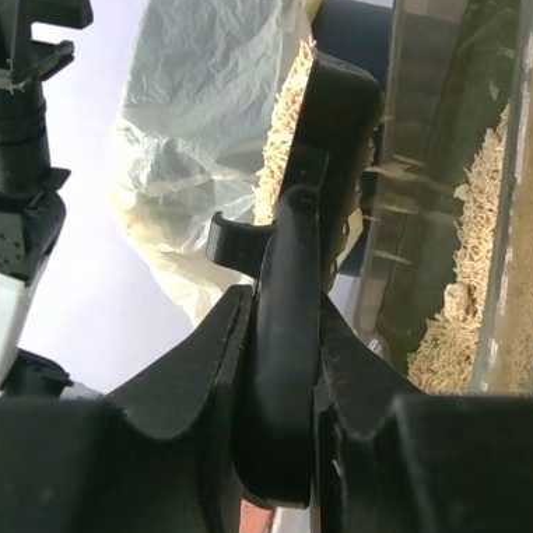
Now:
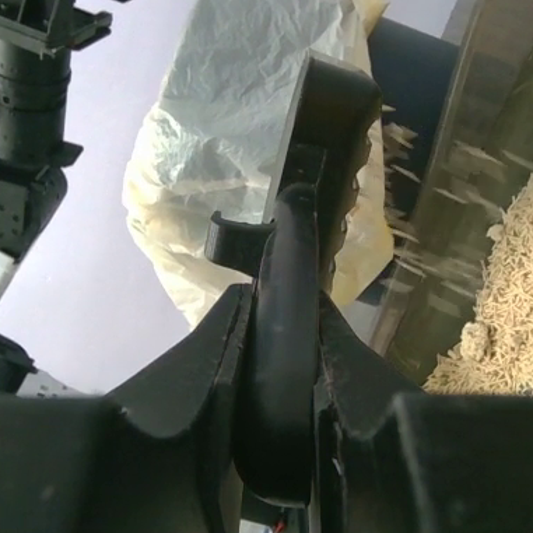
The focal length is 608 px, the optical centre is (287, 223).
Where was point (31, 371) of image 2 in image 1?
[67, 384]
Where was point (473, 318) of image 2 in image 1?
[453, 279]
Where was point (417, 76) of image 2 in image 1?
[368, 50]
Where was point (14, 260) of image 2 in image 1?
[25, 283]
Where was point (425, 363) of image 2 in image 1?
[416, 328]
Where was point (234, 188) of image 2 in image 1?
[201, 183]
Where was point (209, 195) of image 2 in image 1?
[180, 193]
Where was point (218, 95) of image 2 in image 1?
[174, 98]
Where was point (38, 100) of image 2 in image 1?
[18, 132]
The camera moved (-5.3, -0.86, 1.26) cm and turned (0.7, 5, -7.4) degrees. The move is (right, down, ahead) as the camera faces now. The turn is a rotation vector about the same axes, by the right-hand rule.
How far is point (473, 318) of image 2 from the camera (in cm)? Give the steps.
Same point in image 1: (453, 279)
Lens distortion: small
Without the rotation = (453, 279) rotated by (-0.7, -5, 7.4) degrees = (389, 303)
Parallax in x = 389 - 473 = -84 px
Pixels from centre = 389 - 287 = 102 px
Depth = (focal length * move right - pixels from centre * move ahead) / parallax = (608 * (-5.3) - 102 * 1.26) / (-84) = (-3222.4 - 128.52) / (-84) = -3350.92 / (-84) = 39.9 cm
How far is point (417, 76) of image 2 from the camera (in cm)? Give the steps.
Same point in image 1: (368, 50)
Lens distortion: small
Without the rotation = (368, 50) rotated by (-0.7, -5, 7.4) degrees = (335, 68)
Parallax in x = 335 - 417 = -82 px
Pixels from centre = 335 - 287 = 48 px
Depth = (focal length * move right - pixels from centre * move ahead) / parallax = (608 * (-5.3) - 48 * 1.26) / (-82) = (-3222.4 - 60.48) / (-82) = -3282.88 / (-82) = 40.0 cm
